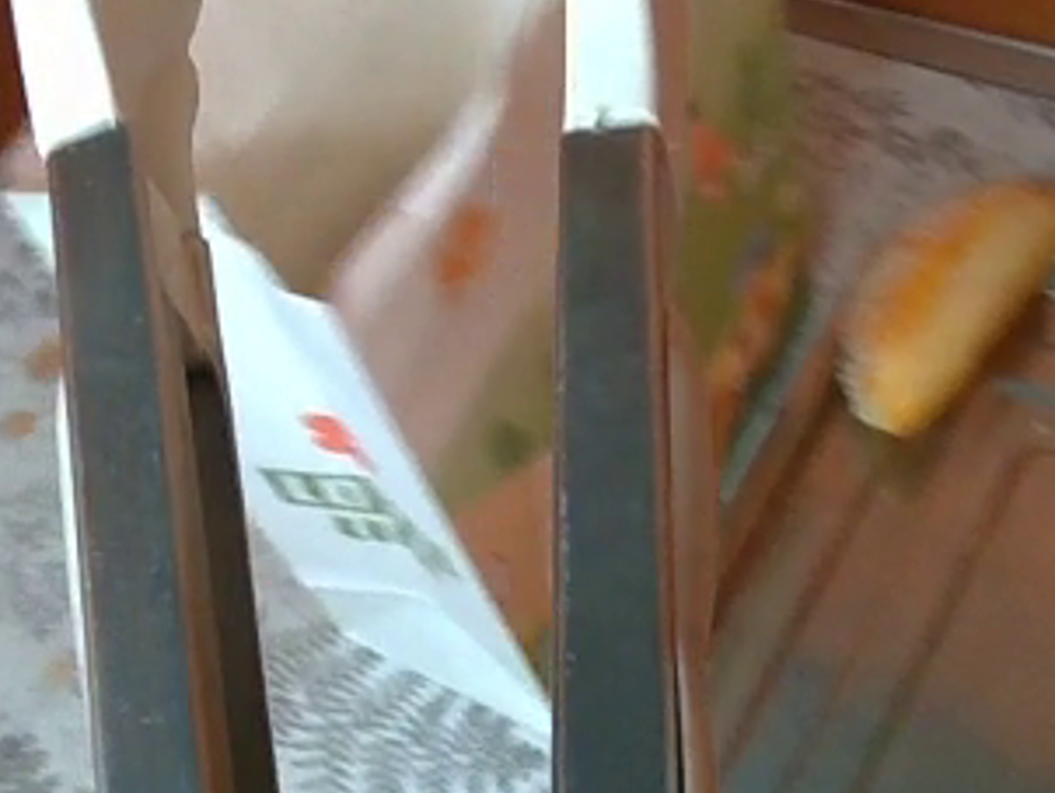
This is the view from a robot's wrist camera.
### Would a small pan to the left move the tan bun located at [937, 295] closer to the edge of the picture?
Yes

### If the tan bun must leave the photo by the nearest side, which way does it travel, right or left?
Right

